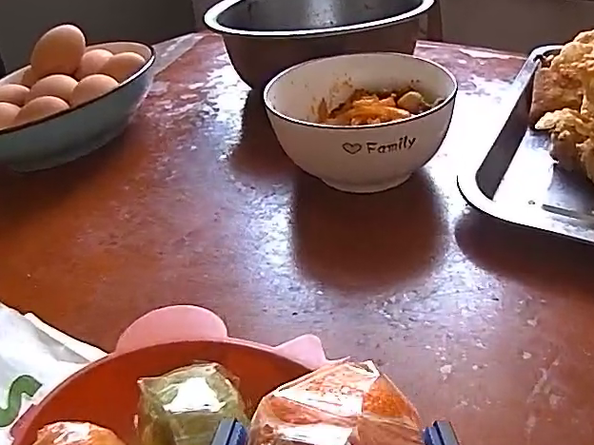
If this photo were rotated a quarter turn anticlockwise, which part would the egg bowl near 52,140 end up in, top or bottom?
Bottom.

If I add a logo on one half, which half makes it overlap the part of the egg bowl near 52,140, left or right?
Left.

